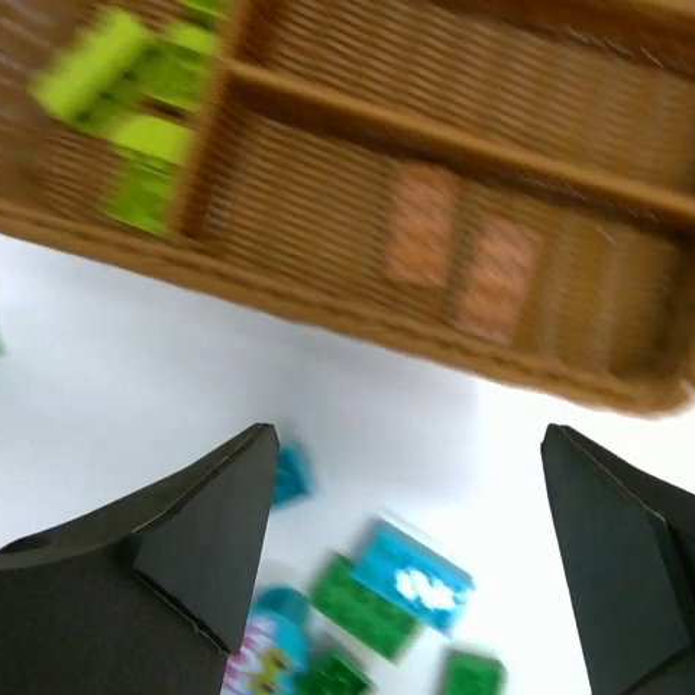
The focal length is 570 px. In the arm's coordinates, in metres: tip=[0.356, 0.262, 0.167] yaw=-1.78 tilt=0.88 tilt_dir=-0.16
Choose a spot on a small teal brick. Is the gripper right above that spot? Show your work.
Small teal brick: pixel (397, 565)
Where the gripper would land: (427, 398)
Gap right in the picture ≈ -0.016 m
Gap up in the picture ≈ -0.090 m
Picture right, in the arm's axes = (cos(yaw), sin(yaw)) = (cos(-1.78), sin(-1.78)) = (-0.208, -0.978)
Picture up, in the arm's axes = (-sin(yaw), cos(yaw)) = (0.978, -0.208)
Move = gap right × picture right + gap up × picture up = -0.016 × (-0.208, -0.978) + (-0.090) × (0.978, -0.208) = (-0.085, 0.034) m
Target = tip + move = (0.356, 0.262) + (-0.085, 0.034) = (0.271, 0.296) m
Distance to move = √((-0.085)² + 0.034²) = 0.092 m
Lined up (within 0.02 m)? 0.092 ≥ 0.02, so no
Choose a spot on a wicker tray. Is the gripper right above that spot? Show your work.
Wicker tray: pixel (590, 148)
Where the gripper would land: (427, 398)
Gap right in the picture ≈ 0.092 m
Gap up in the picture ≈ 0.140 m
Picture right, in the arm's axes = (cos(yaw), sin(yaw)) = (cos(-1.78), sin(-1.78)) = (-0.208, -0.978)
Picture up, in the arm's axes = (-sin(yaw), cos(yaw)) = (0.978, -0.208)
Move = gap right × picture right + gap up × picture up = 0.092 × (-0.208, -0.978) + 0.140 × (0.978, -0.208) = (0.118, -0.119) m
Target = tip + move = (0.356, 0.262) + (0.118, -0.119) = (0.474, 0.143) m
Distance to move = √(0.118² + (-0.119)²) = 0.168 m
Lined up (within 0.02 m)? 0.168 ≥ 0.02, so no
